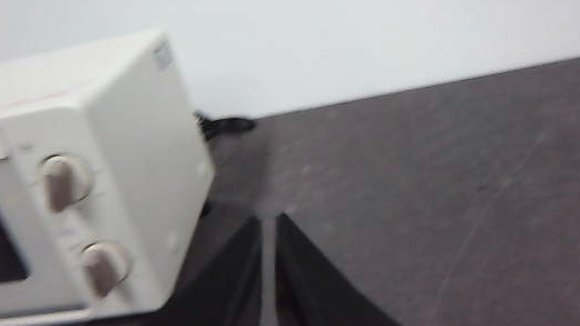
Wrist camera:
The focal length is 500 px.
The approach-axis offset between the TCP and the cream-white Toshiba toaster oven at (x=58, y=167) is 193 millimetres.
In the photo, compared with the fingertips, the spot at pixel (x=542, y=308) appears lower.
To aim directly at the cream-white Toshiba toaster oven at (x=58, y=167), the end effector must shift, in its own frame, down.
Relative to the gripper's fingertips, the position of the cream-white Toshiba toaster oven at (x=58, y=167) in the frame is higher.
